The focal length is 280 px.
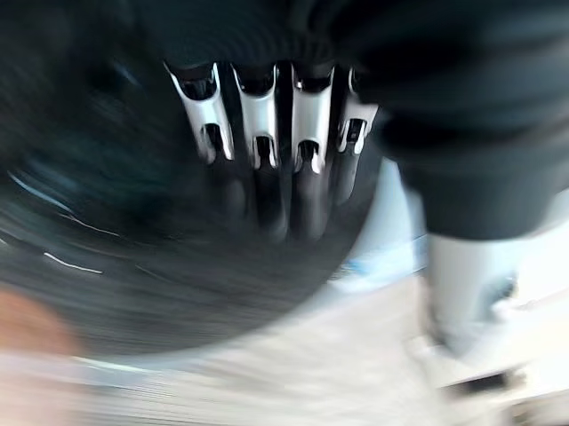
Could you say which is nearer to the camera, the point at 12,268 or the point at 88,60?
the point at 88,60

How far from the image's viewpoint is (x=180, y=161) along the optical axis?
0.138 metres

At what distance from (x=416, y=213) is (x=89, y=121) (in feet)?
0.452

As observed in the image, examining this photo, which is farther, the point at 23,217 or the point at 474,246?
the point at 23,217

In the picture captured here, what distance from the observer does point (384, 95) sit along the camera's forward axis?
0.061 m

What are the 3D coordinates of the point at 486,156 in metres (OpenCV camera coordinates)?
(0.044, -0.016, 0.063)

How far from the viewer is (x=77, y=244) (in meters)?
0.143

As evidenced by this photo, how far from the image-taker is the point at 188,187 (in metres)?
0.150

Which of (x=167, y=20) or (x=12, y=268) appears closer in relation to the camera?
(x=167, y=20)

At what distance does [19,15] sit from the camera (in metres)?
0.088

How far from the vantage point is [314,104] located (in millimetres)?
81

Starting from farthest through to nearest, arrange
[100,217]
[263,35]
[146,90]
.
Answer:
[100,217] > [146,90] > [263,35]

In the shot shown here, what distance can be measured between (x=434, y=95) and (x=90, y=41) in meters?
0.119

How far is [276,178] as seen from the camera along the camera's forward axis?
0.374 ft

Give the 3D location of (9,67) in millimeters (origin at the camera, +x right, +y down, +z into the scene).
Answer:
(-101, -58, 97)

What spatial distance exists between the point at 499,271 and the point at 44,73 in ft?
0.581

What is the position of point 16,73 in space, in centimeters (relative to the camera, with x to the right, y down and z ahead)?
(-10.0, -5.7, 9.9)

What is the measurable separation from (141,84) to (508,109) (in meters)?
0.125

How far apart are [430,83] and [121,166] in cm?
13.5

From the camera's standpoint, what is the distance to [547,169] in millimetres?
65

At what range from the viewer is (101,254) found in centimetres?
15.0

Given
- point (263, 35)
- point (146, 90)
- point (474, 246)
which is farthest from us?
point (146, 90)

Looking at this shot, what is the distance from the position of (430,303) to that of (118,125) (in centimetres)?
16.1
